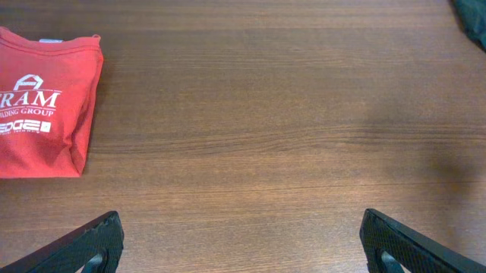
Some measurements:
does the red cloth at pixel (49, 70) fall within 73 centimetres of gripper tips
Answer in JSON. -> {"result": true}
